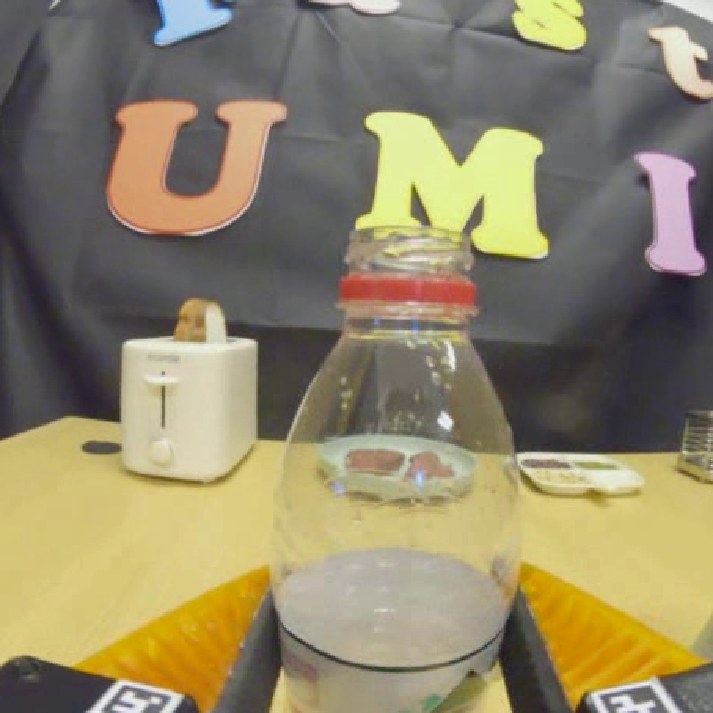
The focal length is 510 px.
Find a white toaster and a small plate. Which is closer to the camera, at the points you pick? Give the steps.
White toaster: pixel (189, 377), depth ≈ 48.1 cm
Small plate: pixel (383, 484), depth ≈ 10.1 cm
Depths: 10.1 < 48.1
Closer: small plate
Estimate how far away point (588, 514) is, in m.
0.48
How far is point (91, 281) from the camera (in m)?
0.72
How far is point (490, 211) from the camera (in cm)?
83.7
